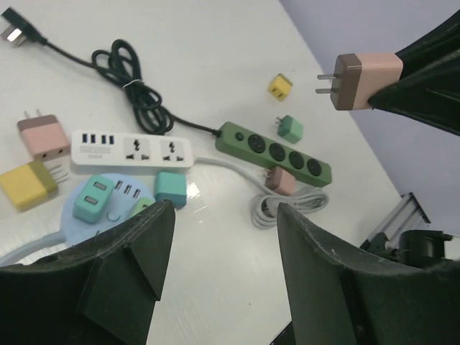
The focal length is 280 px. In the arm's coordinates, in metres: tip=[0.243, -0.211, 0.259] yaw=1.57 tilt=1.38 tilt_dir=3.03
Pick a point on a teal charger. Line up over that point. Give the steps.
Teal charger: at (90, 203)
Where the gripper would land: (130, 265)
Error right in the image ≈ -0.061 m
Error up in the image ≈ 0.045 m
Image right, in the arm's axes = (cos(yaw), sin(yaw)) = (cos(1.57), sin(1.57)) = (0.001, 1.000)
Image up, in the arm's axes = (-sin(yaw), cos(yaw)) = (-1.000, 0.001)
Move = error right × image right + error up × image up = -0.061 × (0.001, 1.000) + 0.045 × (-1.000, 0.001) = (-0.045, -0.061) m
Goal = tip + move = (0.243, -0.211) + (-0.045, -0.061) = (0.198, -0.272) m
Distance to move = √((-0.045)² + (-0.061)²) = 0.076 m
Lined up already (within 0.02 m)? 0.076 ≥ 0.02, so no
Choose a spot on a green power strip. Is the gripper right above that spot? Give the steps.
Green power strip: at (237, 141)
Where the gripper would land: (130, 265)
Error right in the image ≈ 0.133 m
Error up in the image ≈ 0.206 m
Image right, in the arm's axes = (cos(yaw), sin(yaw)) = (cos(1.57), sin(1.57)) = (0.001, 1.000)
Image up, in the arm's axes = (-sin(yaw), cos(yaw)) = (-1.000, 0.001)
Move = error right × image right + error up × image up = 0.133 × (0.001, 1.000) + 0.206 × (-1.000, 0.001) = (-0.206, 0.133) m
Goal = tip + move = (0.243, -0.211) + (-0.206, 0.133) = (0.037, -0.078) m
Distance to move = √((-0.206)² + 0.133²) = 0.245 m
Lined up (within 0.02 m)? 0.245 ≥ 0.02, so no
